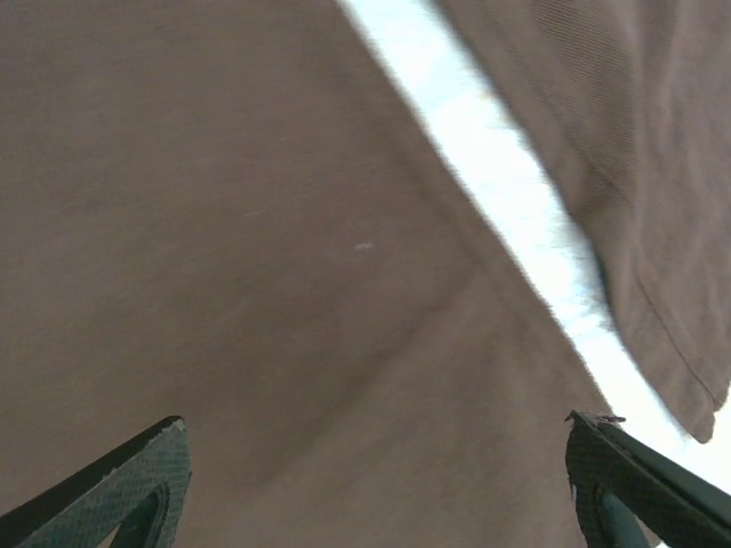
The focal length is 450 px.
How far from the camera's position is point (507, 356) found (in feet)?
0.669

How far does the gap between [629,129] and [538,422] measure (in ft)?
0.491

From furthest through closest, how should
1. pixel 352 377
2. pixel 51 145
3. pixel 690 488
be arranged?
1. pixel 352 377
2. pixel 51 145
3. pixel 690 488

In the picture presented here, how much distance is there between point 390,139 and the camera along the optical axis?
166 mm

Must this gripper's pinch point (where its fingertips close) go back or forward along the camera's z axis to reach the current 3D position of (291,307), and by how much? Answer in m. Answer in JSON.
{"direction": "forward", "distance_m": 0.061}

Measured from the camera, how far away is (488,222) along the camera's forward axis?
191 millimetres

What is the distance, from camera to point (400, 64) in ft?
0.540

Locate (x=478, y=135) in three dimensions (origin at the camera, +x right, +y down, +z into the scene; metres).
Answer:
(0.044, -0.057, 0.183)

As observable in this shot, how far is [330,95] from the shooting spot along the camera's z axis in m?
0.154

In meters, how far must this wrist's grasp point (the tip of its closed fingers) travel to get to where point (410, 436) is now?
0.097

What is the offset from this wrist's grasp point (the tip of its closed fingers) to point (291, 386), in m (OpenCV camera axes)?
(-0.030, 0.005, 0.065)

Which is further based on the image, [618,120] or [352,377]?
[618,120]

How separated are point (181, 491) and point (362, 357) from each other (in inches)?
3.50

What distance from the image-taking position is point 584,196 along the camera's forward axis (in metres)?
0.210

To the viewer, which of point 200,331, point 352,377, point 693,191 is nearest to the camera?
point 200,331

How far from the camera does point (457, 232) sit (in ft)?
0.603

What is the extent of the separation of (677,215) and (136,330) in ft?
0.897

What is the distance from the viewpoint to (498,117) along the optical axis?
187 millimetres

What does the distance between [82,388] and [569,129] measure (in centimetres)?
21.3

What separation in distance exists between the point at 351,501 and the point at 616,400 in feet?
0.525

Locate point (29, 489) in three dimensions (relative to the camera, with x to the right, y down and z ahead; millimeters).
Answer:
(-98, 61, 127)

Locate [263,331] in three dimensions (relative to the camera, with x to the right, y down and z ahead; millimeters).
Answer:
(-36, 19, 153)

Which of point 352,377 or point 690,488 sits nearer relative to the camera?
point 690,488

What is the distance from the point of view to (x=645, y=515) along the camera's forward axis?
0.223 feet

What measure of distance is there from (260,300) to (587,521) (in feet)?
0.359

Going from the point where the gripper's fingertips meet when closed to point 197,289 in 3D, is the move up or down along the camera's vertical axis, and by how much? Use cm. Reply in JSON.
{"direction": "up", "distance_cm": 3.0}

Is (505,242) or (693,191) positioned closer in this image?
(505,242)
